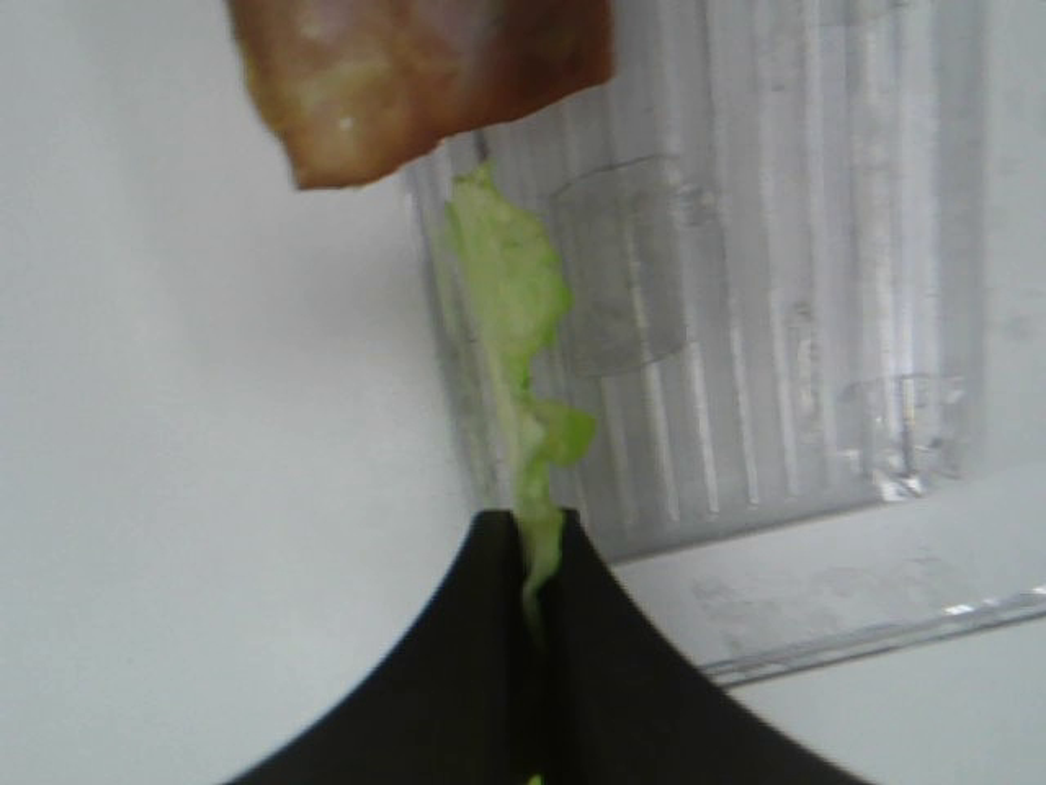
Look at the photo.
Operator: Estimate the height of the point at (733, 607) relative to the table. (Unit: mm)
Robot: 23
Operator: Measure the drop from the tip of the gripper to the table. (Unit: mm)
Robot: 94
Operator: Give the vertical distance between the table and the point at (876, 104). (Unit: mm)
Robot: 0
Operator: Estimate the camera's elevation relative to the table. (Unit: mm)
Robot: 203
